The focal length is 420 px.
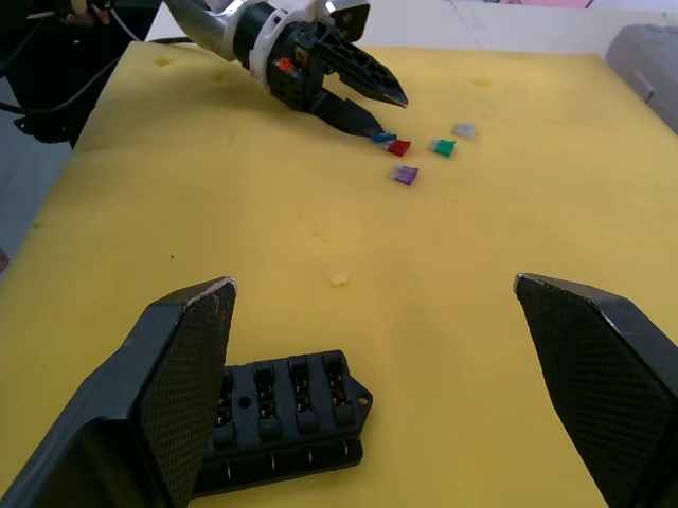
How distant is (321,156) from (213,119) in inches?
3.89

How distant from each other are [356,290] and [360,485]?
0.334ft

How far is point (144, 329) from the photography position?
2.71 inches

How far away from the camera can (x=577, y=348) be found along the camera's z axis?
7.9cm

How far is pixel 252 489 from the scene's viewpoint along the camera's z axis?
0.171m

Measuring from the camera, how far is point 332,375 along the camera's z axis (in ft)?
0.607

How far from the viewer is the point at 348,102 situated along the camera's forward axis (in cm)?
35.9

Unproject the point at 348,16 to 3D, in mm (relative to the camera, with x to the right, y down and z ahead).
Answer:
(4, -203, 357)

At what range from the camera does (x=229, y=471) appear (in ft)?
0.541

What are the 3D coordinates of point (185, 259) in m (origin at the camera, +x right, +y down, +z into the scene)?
(-0.094, 0.004, 0.247)

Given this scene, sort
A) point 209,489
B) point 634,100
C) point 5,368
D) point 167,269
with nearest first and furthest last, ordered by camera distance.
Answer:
point 209,489 → point 5,368 → point 167,269 → point 634,100

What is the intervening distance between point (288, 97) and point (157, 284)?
0.194 m

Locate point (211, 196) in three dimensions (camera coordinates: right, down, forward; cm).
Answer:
(-9.0, -3.8, 28.3)

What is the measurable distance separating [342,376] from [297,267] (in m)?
0.085

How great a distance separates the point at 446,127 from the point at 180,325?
0.340m

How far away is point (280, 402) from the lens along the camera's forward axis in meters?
0.174

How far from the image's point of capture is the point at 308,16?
0.326 metres

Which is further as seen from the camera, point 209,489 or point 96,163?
point 96,163

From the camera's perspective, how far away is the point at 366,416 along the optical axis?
19.1 centimetres

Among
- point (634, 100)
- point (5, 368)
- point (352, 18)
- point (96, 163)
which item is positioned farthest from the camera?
point (634, 100)

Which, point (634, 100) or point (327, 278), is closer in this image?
point (327, 278)

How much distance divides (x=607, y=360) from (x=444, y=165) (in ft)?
0.907
